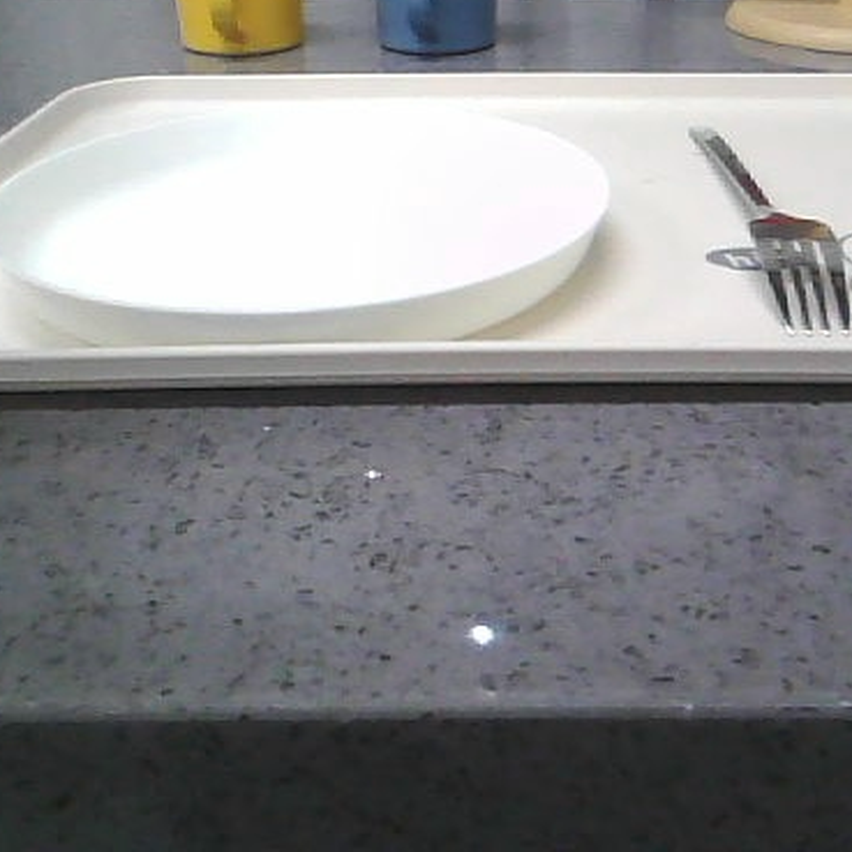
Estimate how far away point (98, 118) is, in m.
0.489
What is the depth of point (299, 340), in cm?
26.5
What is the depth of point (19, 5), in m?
0.838
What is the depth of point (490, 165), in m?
0.412
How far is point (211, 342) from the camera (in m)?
0.264
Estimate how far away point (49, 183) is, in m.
0.363
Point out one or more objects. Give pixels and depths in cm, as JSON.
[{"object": "white round plate", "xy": [91, 234], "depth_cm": 36.2}]
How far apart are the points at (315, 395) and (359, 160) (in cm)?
16.9
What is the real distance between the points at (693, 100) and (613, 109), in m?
0.036
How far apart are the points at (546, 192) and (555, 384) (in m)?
0.125
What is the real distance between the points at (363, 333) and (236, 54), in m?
0.383
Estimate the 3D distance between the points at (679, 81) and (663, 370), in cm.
26.6
